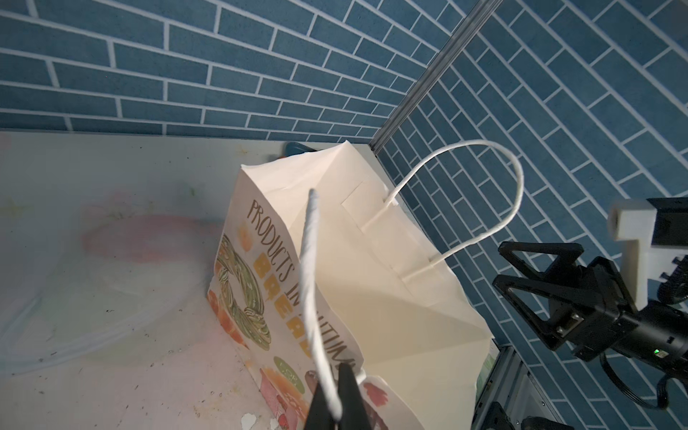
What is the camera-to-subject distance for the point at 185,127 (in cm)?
46.9

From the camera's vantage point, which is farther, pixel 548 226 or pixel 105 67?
pixel 548 226

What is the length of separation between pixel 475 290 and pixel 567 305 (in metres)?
0.56

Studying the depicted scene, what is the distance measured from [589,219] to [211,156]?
82.2 cm

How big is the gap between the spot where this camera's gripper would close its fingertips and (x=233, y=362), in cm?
29.6

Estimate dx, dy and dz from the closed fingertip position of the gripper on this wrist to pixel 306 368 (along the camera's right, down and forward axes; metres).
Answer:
(-0.020, 0.040, 0.079)

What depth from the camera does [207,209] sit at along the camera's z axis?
16.41 inches

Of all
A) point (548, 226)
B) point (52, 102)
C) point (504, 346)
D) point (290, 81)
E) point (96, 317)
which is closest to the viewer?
point (96, 317)

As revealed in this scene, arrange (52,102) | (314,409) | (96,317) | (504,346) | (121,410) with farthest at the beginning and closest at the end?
1. (504,346)
2. (52,102)
3. (96,317)
4. (121,410)
5. (314,409)

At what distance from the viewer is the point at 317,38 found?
0.45 metres

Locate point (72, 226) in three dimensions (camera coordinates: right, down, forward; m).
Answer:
(-0.338, -0.010, 0.309)

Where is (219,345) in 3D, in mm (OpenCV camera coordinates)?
(-160, 143, 330)

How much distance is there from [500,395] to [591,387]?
232 millimetres

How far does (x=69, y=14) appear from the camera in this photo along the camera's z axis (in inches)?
11.26

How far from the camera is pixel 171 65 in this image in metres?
0.38

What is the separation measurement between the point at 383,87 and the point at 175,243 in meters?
0.61

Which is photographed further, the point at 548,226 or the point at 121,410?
the point at 548,226

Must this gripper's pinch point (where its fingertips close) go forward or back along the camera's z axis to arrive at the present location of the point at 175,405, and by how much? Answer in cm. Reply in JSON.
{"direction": "forward", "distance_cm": 18.5}

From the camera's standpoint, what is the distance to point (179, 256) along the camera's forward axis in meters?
0.36

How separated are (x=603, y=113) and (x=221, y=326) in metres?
0.81

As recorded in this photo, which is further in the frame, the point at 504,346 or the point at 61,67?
the point at 504,346

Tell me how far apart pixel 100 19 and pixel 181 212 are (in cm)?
24.0

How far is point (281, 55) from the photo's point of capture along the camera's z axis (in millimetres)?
448

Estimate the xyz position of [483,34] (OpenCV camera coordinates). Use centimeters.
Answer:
(37.7, -47.3, 61.1)

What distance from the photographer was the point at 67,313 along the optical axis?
0.883 ft

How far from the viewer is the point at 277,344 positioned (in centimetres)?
19.6

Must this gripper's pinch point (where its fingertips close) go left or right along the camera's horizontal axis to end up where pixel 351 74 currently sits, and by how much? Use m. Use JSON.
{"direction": "right", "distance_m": 0.038}
